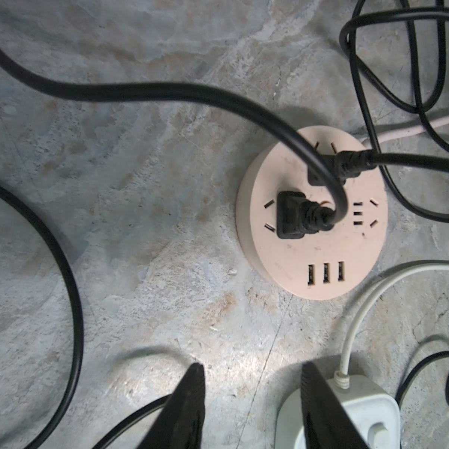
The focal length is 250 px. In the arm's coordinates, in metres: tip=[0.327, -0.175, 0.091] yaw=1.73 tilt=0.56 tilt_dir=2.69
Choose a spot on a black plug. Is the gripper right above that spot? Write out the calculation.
Black plug: at (302, 217)
Going straight down, the gripper lands at: (211, 305)
Gap right in the image ~ 0.039 m
Gap up in the image ~ 0.054 m
Image right, in the arm's axes = (cos(yaw), sin(yaw)) = (cos(1.73), sin(1.73)) = (-0.159, 0.987)
Image up, in the arm's axes = (-sin(yaw), cos(yaw)) = (-0.987, -0.159)
Move = gap right * image right + gap up * image up = 0.039 * (-0.159, 0.987) + 0.054 * (-0.987, -0.159) = (-0.059, 0.030) m
Goal = tip + move = (0.327, -0.175) + (-0.059, 0.030) = (0.268, -0.145) m
Length of the move = sqrt((-0.059)**2 + 0.030**2) = 0.066 m
Lined up (within 0.02 m)? 0.066 >= 0.02, so no
